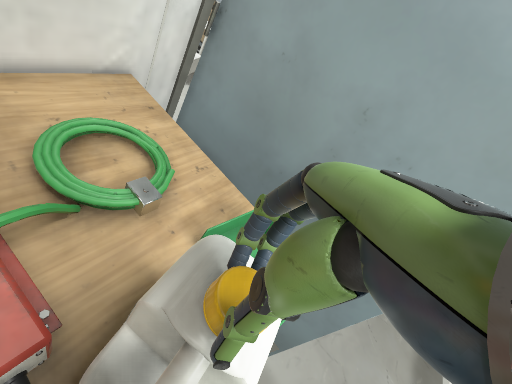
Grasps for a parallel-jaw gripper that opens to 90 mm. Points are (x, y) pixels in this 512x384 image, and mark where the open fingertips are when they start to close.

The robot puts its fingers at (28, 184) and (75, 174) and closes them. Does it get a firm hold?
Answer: Yes

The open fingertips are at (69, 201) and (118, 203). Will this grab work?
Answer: No

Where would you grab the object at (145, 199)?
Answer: [[148, 172], [176, 178]]

